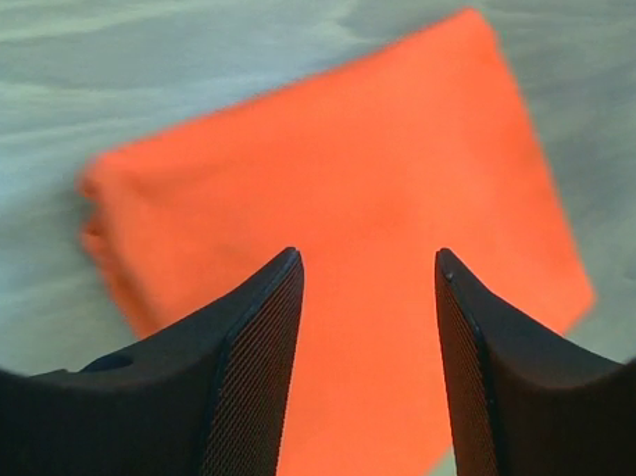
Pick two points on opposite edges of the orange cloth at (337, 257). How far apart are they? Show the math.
Physical size ~ 20.2 cm
Edge pixels: (272, 94), (424, 474)
Size in pixels = sqrt((424 - 272)**2 + (474 - 94)**2) = 409 px
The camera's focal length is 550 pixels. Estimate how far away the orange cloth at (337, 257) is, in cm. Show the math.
Distance = focal length * physical size / size in pixels = 550 * 20.2 / 409 = 27.2 cm
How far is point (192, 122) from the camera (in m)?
0.225
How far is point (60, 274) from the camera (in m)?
0.211
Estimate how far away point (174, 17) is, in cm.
24.2
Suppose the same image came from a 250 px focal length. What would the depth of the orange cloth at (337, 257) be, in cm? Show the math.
Distance = focal length * physical size / size in pixels = 250 * 20.2 / 409 = 12.3 cm
